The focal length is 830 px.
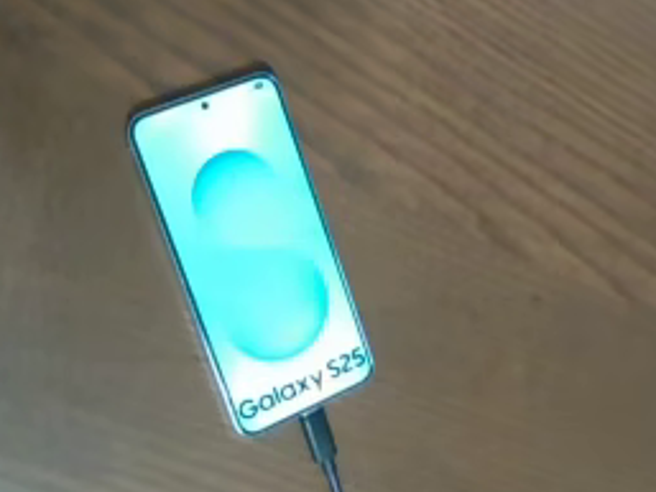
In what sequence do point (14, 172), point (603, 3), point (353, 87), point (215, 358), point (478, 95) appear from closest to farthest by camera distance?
point (14, 172), point (215, 358), point (353, 87), point (478, 95), point (603, 3)

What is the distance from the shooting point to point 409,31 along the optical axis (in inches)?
15.68

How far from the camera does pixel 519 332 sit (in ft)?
1.408

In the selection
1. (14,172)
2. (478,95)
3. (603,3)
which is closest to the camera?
(14,172)

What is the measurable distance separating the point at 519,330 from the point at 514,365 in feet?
0.060

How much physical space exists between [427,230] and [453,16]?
0.104 metres

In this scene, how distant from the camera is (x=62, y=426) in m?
0.326

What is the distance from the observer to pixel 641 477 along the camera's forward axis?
1.535 feet

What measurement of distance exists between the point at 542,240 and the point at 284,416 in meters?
0.165

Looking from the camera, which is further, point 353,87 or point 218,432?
point 353,87

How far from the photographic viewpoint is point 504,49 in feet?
1.387

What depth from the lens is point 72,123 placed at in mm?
327

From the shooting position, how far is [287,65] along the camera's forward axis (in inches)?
14.57

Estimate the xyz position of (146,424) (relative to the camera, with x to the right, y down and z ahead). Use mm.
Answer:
(-77, 75, 342)

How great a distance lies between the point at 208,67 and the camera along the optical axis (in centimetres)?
35.3

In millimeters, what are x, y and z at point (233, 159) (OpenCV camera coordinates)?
(-41, -37, 351)

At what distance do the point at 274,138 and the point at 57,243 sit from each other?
4.01 inches

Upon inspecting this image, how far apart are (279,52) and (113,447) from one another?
0.185 m

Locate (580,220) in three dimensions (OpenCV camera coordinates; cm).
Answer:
(12.9, -1.3, 44.6)

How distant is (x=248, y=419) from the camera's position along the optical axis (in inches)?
14.05

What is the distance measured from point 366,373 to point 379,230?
0.066 meters

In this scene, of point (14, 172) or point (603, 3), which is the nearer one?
point (14, 172)
